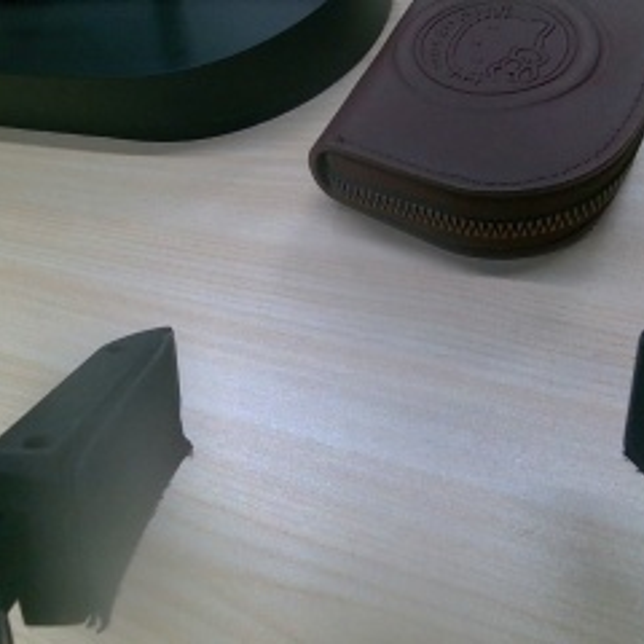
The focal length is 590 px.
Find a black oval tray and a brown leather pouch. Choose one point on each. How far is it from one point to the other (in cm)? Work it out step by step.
Black oval tray: at (111, 84), depth: about 20.3 cm
Brown leather pouch: at (476, 146), depth: about 15.5 cm
Offset across the image: about 12.3 cm
Depth offset = 20.3 - 15.5 = 4.8 cm
Distance = sqrt(offset across the image^2 + depth offset^2) = sqrt(12.3^2 + 4.8^2) = 13.2 cm
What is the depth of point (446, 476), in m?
0.14
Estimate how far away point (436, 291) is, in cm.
16.7
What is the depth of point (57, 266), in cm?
19.9
